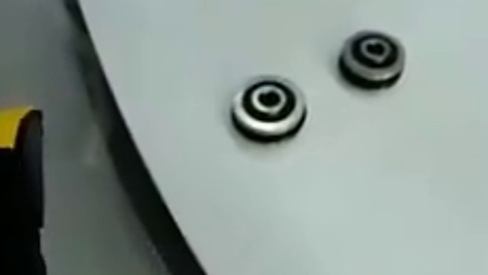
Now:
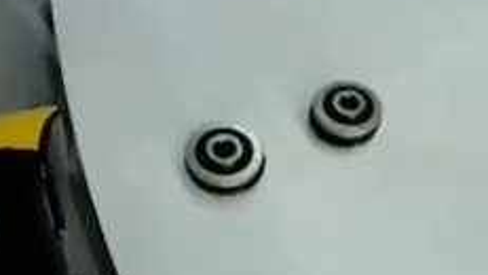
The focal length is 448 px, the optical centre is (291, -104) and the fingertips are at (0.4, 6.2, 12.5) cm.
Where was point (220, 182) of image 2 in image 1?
[266, 130]
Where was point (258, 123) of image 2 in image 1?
[295, 73]
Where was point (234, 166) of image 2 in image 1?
[279, 114]
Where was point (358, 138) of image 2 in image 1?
[385, 81]
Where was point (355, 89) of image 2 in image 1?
[380, 37]
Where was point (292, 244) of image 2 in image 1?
[340, 182]
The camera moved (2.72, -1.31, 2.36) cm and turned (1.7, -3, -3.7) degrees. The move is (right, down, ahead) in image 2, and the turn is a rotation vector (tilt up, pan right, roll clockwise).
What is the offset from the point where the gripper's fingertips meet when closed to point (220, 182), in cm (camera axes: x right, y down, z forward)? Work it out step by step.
In image 1: (266, 130)
Lens distortion: too large to triangulate
Estimated depth ≈ 19.3 cm
Right of the camera ≈ -3.6 cm
Down from the camera ≈ 14.6 cm
From the fingertips = (right, down, depth) - fingertips = (-3.6, 14.6, 19.3) - (0.4, 6.2, 12.5) = (-4.0, 8.4, 6.8) cm
If I closed now, would that point be between the fingertips? no
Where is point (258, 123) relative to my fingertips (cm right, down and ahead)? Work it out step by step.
In image 1: (295, 73)
Lens distortion: large, but it mostly cancels out here
Without the rotation = (295, 73) rotated by (-1.7, 3, 3.7) degrees = (307, 89)
Parallax in x = 307 - 258 = 49 px
Pixels from centre = 307 - 291 = 16 px
Depth = (focal length · move right - pixels from centre · move ahead) / parallax = (448 · 2.72 - 16 · 2.36) / 49 = (1218.56 - 37.76) / 49 = 1180.8 / 49 = 24.1 cm
Right of the camera ≈ -1.9 cm
Down from the camera ≈ 13.4 cm
From the fingertips = (right, down, depth) - fingertips = (-1.9, 13.4, 24.1) - (0.4, 6.2, 12.5) = (-2.3, 7.2, 11.6) cm
If I closed now, would that point be between the fingertips? no
